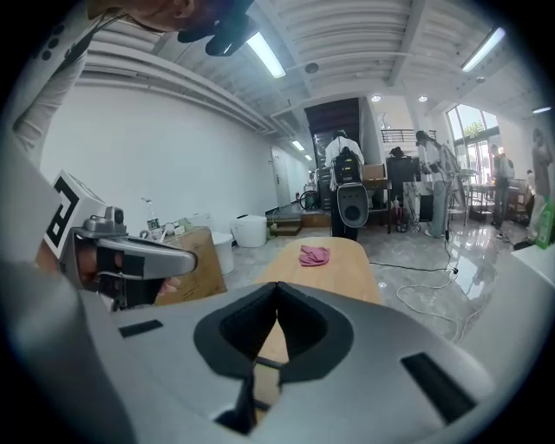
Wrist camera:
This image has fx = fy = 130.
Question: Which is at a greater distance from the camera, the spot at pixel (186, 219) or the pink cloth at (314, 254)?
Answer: The spot at pixel (186, 219).

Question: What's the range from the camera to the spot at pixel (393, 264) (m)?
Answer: 1.0 m.

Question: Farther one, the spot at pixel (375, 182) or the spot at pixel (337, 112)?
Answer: The spot at pixel (337, 112).

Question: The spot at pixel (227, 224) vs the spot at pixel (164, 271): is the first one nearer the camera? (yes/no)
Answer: No.

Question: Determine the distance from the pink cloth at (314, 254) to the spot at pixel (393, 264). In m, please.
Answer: 1.0 m.

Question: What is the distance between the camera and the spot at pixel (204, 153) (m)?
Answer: 1.7 m.

